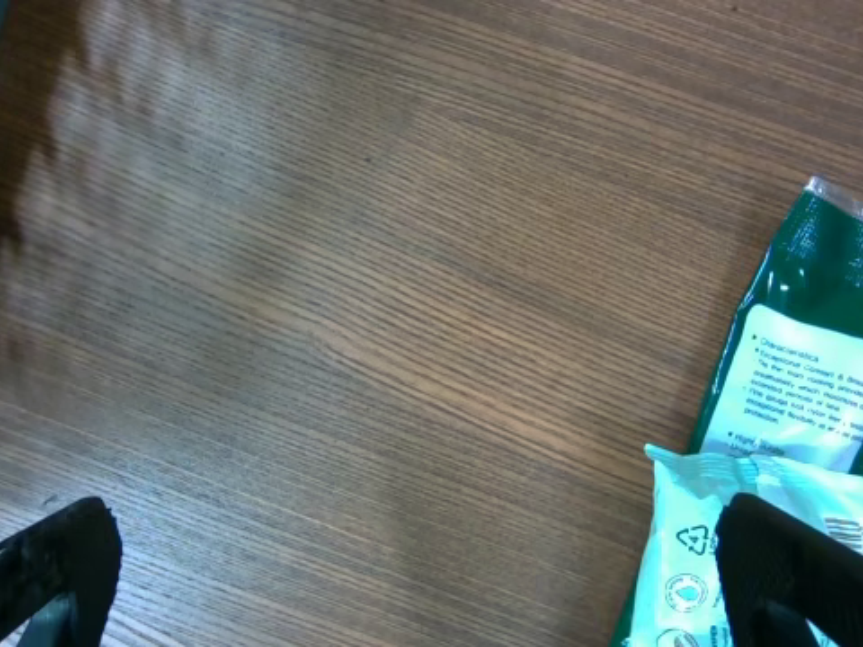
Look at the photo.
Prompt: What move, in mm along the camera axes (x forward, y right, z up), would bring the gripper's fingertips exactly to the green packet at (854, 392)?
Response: 104, 150, 10

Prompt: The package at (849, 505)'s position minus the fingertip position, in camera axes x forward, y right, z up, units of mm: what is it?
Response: 89, 137, -24

